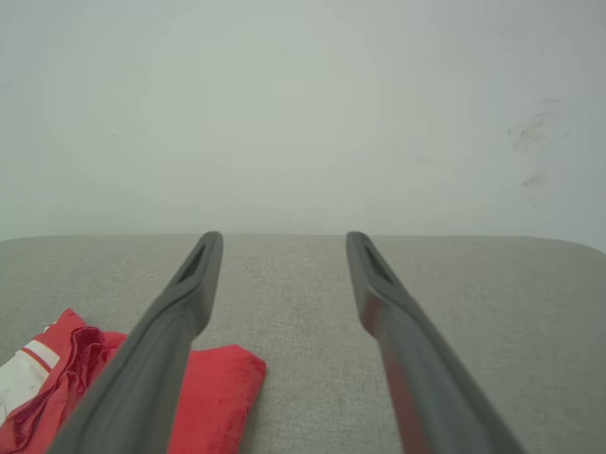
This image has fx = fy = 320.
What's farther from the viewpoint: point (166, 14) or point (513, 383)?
point (166, 14)

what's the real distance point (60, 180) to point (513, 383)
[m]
0.949 m

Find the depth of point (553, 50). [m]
0.521 m

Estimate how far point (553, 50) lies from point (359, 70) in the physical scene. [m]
0.314 m

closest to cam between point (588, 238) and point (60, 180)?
point (588, 238)

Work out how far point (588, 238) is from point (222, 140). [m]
0.766 m

